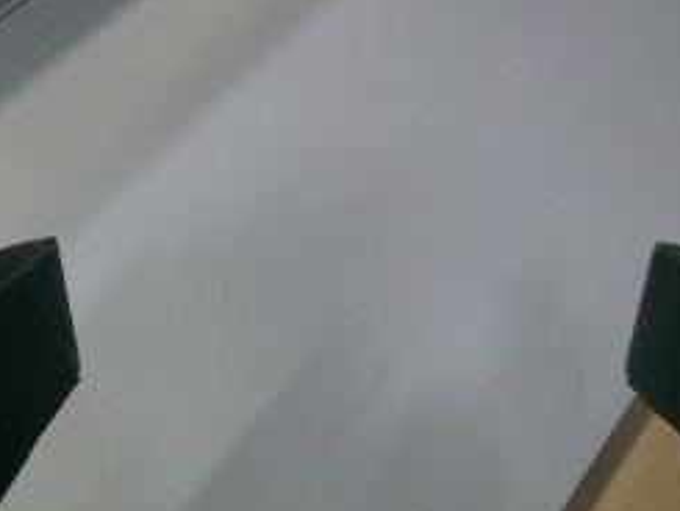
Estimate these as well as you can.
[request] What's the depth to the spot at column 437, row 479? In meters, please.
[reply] 0.12 m.
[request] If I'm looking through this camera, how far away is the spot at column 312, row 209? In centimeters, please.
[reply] 16 cm.
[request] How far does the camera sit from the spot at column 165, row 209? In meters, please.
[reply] 0.17 m.
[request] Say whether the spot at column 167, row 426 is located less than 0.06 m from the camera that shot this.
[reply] No.
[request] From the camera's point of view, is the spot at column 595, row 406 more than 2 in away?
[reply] Yes.
